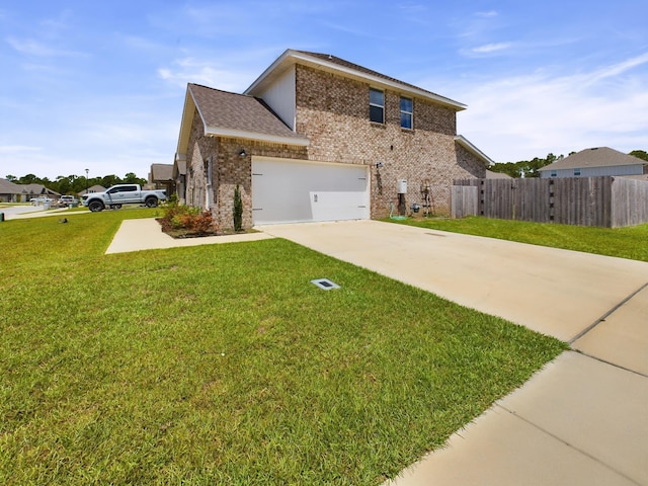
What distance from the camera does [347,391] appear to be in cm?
210

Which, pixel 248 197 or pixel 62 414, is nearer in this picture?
pixel 62 414

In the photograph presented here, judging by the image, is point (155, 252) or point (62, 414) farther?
point (155, 252)

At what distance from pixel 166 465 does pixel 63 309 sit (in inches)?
116

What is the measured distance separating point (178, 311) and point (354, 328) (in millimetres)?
1999

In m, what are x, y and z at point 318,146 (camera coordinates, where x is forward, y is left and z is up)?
(11.91, 0.22, 3.78)

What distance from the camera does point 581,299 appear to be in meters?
3.92

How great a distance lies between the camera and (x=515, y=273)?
5039mm

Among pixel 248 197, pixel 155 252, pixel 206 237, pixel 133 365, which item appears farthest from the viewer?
pixel 248 197

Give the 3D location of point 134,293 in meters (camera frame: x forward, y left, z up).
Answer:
(4.02, 2.50, -0.66)

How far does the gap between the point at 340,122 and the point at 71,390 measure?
12217 millimetres

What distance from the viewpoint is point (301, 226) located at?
11156 mm

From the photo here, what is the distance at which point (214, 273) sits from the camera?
486 centimetres

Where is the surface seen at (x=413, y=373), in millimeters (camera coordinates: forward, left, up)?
(2324, -683, -992)

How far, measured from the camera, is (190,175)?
54.6 ft

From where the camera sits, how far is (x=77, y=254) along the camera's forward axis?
6.46 m

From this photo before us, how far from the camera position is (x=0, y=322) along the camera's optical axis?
3.15 m

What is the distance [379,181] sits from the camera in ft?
45.9

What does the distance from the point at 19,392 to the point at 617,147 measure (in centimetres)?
5515

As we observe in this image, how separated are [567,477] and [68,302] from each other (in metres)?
4.85

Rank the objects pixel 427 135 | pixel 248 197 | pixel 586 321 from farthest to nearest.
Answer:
pixel 427 135 → pixel 248 197 → pixel 586 321

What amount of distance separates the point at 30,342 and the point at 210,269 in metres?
2.51
